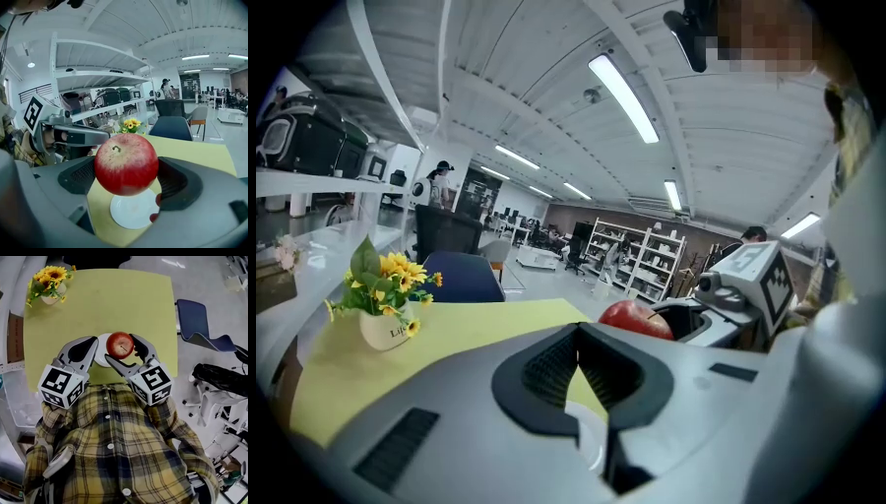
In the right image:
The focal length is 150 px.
Input: Is the spot at 554,114 farther from the camera than the apple at 636,320, or is it the other way around? Answer in a sentence.
Output: The spot at 554,114, it's more distant.
Input: Is the spot at 642,229 farther from the camera than the spot at 558,350, or is it the other way around? Answer in a sentence.
Output: The spot at 642,229, it's more distant.
Input: Is the spot at 473,196 farther from the camera than the spot at 550,288, or is it the other way around? Answer in a sentence.
Output: The spot at 473,196, it's more distant.
Input: Is the spot at 574,169 farther from the camera than the spot at 560,209, or is it the other way around? Answer in a sentence.
Output: The spot at 560,209, it's more distant.
